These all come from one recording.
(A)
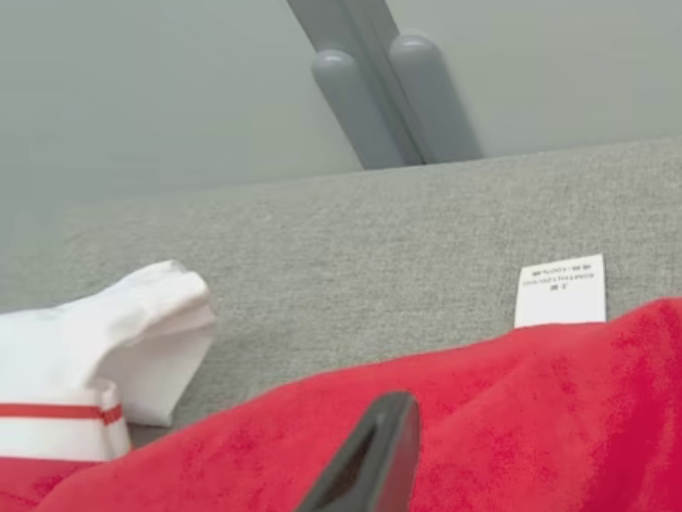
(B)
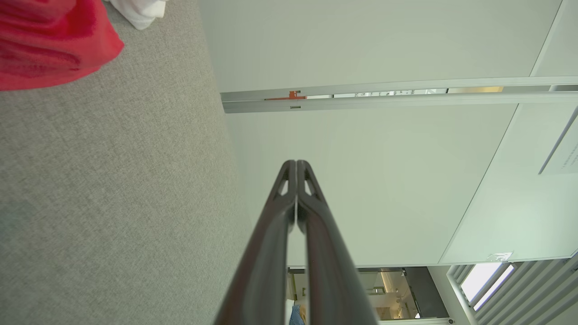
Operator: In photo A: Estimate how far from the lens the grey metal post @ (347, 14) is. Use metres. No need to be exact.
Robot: Along the camera's viewing axis, the grey metal post @ (347, 14) is 0.60 metres out.
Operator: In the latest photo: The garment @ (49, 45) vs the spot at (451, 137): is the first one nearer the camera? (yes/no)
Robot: yes
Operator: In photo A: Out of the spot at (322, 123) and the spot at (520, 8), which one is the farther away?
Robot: Of the spot at (322, 123) and the spot at (520, 8), the one with the larger depth is the spot at (322, 123).
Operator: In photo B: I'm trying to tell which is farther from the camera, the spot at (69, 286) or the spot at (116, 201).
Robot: From the camera's viewpoint, the farther of the spot at (69, 286) and the spot at (116, 201) is the spot at (116, 201).
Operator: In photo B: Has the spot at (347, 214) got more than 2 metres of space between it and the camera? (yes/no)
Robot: no
